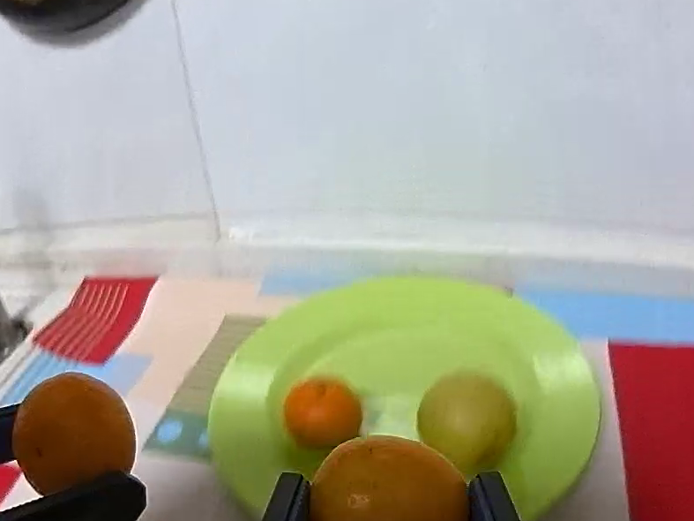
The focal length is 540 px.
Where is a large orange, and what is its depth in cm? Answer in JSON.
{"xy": [74, 432], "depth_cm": 12.9}
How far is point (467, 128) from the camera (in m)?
0.335
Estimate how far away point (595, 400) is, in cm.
28.1
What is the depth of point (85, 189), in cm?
41.9
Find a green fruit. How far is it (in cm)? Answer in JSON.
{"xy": [466, 419], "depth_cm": 24.7}
